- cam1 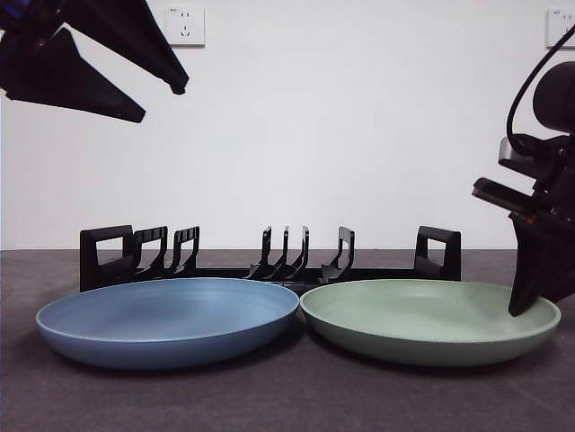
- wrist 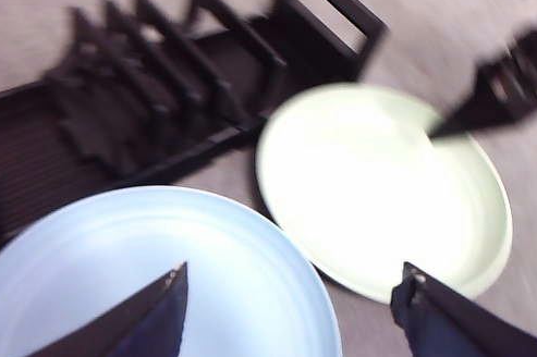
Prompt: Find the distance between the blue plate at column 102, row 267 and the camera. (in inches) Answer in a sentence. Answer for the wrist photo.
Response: The blue plate at column 102, row 267 appears at a camera distance of 12.0 inches.

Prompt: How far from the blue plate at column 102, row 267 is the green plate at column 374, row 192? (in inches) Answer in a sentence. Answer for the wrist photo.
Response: The straight-line distance between the green plate at column 374, row 192 and the blue plate at column 102, row 267 is 8.2 inches.

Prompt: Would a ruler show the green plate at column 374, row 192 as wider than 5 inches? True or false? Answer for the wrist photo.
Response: true

